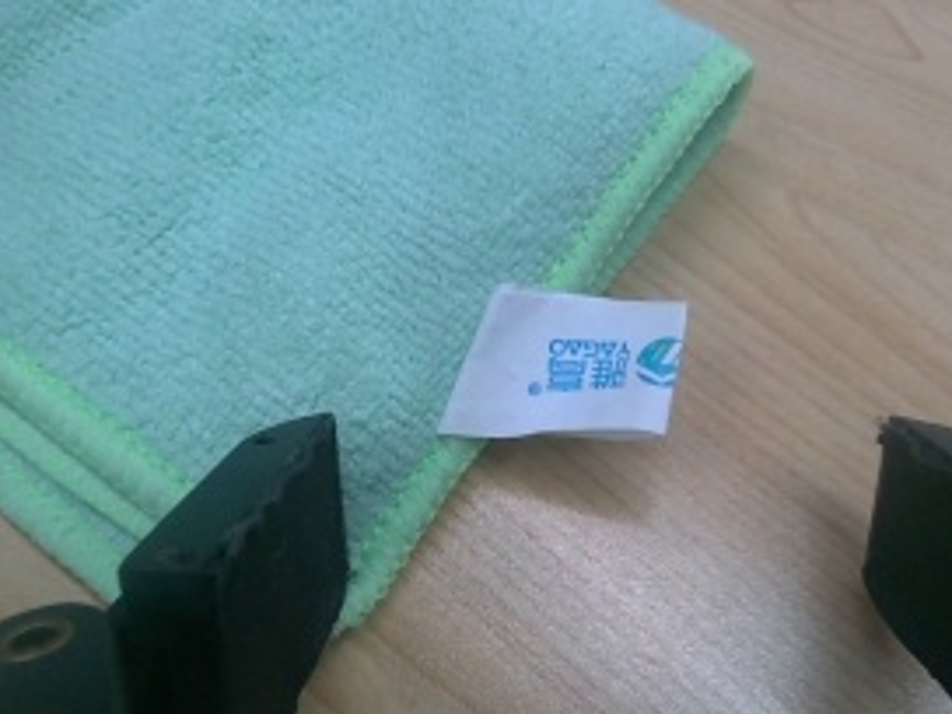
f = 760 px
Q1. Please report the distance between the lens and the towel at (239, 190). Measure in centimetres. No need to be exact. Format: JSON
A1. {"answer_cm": 11}

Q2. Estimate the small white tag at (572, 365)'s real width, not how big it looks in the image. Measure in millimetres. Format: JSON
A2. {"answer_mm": 18}

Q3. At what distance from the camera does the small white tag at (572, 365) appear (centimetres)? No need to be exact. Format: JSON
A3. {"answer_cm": 9}

